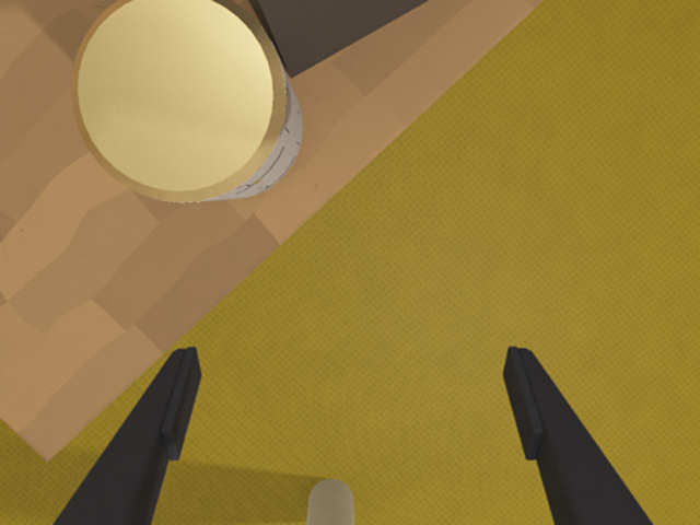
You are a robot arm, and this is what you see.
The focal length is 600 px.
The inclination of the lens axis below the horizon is 83 deg.
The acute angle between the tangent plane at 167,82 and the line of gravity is 90 deg.
